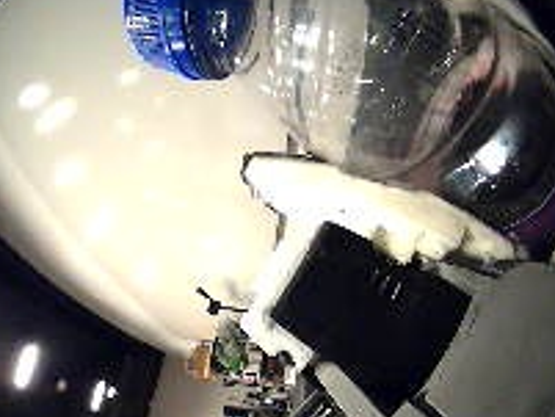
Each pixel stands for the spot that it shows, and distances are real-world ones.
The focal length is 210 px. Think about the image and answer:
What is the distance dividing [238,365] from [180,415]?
5059mm

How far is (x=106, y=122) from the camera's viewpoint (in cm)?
49.5

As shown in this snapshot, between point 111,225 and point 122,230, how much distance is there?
65 millimetres

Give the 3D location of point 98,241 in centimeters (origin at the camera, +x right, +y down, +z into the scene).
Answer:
(-103.0, 15.8, 92.5)

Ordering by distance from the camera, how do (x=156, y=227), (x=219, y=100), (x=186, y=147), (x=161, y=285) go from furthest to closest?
1. (x=161, y=285)
2. (x=156, y=227)
3. (x=186, y=147)
4. (x=219, y=100)

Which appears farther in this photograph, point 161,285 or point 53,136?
point 161,285

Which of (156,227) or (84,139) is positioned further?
(156,227)

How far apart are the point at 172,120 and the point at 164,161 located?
0.497 ft

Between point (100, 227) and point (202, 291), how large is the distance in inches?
26.27

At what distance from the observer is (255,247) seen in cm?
87.9

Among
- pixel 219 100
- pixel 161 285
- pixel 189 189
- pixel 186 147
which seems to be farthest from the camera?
pixel 161 285

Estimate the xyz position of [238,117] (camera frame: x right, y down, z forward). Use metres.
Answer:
(-0.088, -0.234, 0.517)

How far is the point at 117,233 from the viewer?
86.2 cm

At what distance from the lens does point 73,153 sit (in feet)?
1.804

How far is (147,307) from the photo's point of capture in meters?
1.593

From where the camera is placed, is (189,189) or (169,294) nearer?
(189,189)

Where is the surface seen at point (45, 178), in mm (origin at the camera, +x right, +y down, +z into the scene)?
(-1064, -211, 612)

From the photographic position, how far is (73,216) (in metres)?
0.790

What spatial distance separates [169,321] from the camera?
1.795 m

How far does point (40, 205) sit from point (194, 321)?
1615mm

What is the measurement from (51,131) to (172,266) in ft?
2.933

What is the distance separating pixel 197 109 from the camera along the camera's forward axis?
19.56 inches

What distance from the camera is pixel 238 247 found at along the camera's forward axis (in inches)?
34.96
